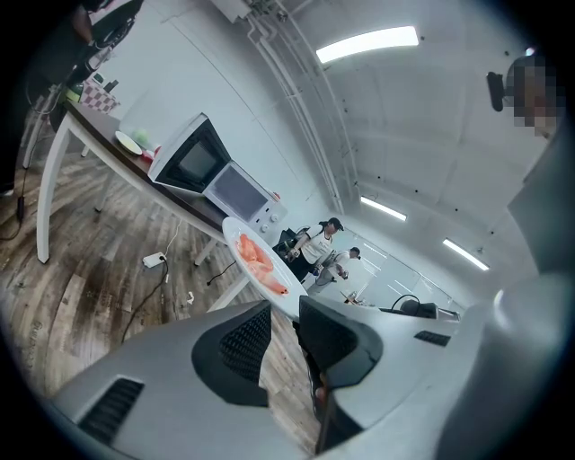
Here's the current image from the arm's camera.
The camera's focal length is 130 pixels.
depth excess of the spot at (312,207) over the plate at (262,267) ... 379.4 centimeters
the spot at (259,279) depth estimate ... 12.4 centimeters
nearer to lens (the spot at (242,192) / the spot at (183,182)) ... the spot at (183,182)
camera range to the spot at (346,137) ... 205.3 centimeters
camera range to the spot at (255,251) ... 15.9 centimeters
